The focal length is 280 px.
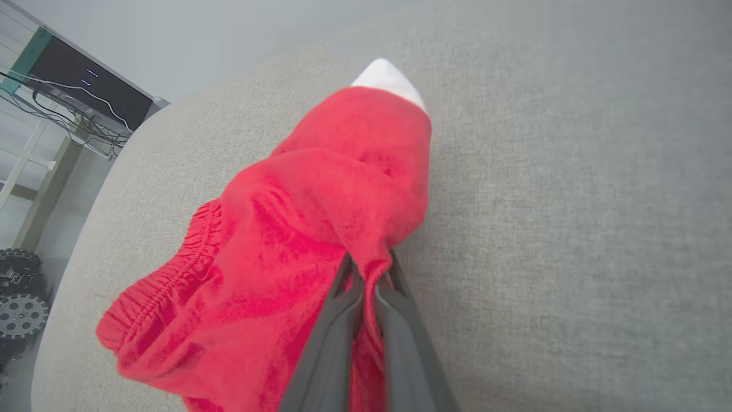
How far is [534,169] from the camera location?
12.7 centimetres

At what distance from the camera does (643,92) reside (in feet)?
0.386

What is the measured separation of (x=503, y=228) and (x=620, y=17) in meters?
0.133

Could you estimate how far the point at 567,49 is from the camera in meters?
0.143

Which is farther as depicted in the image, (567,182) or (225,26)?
(225,26)

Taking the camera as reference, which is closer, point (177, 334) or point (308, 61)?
point (177, 334)

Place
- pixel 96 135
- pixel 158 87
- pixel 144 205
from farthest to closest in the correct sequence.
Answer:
pixel 96 135, pixel 158 87, pixel 144 205

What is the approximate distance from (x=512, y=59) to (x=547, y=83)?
1.12 inches

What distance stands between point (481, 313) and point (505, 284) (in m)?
0.016

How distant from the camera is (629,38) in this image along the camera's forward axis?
13.0 cm

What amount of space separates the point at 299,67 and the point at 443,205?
22.1 centimetres

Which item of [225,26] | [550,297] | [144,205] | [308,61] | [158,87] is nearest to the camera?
[550,297]

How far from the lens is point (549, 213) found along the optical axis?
0.118 meters

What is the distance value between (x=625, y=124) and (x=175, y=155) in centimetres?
40.2

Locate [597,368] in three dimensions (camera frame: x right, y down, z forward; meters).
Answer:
(0.080, 0.048, 0.094)

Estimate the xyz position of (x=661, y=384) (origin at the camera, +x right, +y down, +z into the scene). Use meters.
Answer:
(0.096, 0.050, 0.085)

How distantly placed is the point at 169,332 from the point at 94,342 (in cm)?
23.5

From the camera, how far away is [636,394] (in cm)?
8.7

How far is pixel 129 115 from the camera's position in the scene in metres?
1.235

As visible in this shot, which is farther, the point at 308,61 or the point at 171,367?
the point at 308,61

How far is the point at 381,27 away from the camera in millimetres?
234

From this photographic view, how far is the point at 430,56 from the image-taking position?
0.189m

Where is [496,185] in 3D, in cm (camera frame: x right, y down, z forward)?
(6.2, -2.1, 13.2)
